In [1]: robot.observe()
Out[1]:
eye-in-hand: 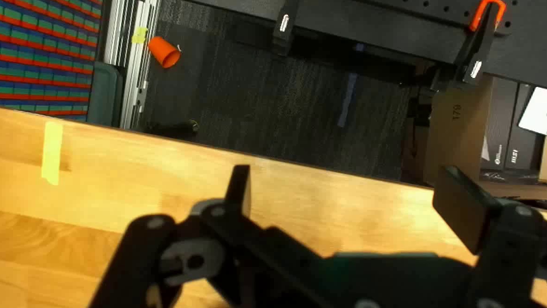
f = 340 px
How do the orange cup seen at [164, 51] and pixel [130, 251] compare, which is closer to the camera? Pixel [130, 251]
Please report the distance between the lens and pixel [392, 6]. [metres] 0.451 meters
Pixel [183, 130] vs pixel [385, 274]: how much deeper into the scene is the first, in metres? 1.199 meters
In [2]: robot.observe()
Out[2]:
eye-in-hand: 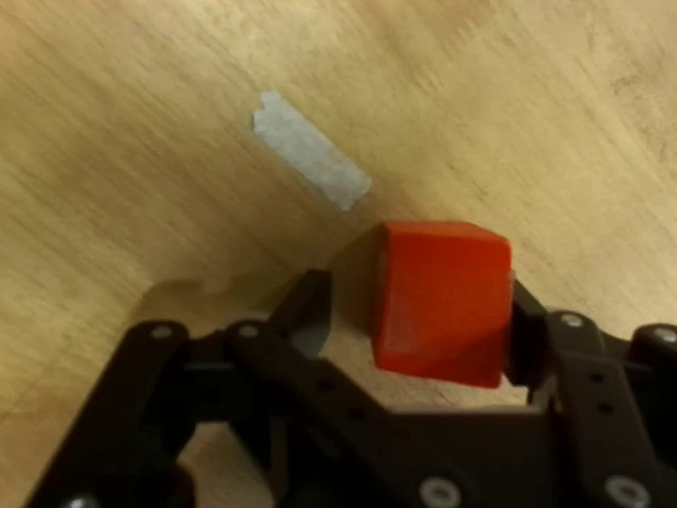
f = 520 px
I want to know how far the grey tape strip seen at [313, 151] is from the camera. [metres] 0.153 meters
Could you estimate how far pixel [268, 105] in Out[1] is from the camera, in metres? 1.259 meters
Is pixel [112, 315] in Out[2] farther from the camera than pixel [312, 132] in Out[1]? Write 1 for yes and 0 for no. 0
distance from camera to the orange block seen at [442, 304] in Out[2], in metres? 0.141 meters
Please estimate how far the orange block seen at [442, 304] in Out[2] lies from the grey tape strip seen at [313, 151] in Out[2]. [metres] 0.058 meters
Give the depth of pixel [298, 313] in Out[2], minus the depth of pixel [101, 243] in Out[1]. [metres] -0.275 meters
